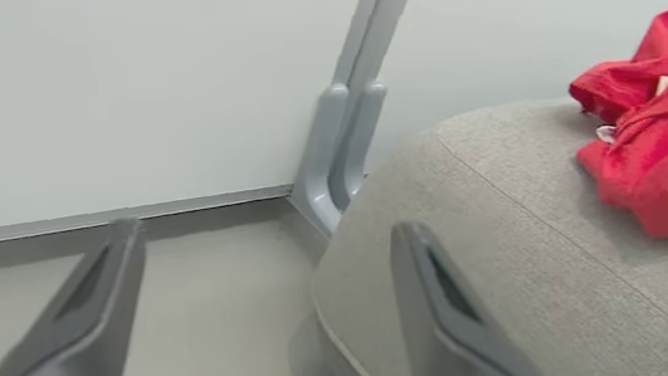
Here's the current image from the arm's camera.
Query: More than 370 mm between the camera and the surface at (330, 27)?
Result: yes
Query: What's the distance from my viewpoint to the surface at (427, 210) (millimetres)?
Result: ~504 mm
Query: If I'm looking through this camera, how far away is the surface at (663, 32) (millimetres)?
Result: ~534 mm
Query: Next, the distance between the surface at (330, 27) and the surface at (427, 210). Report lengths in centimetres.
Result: ~31.9 cm
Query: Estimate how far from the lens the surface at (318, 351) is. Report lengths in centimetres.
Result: ~72.1 cm
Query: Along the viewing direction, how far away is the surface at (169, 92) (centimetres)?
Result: ~64.4 cm
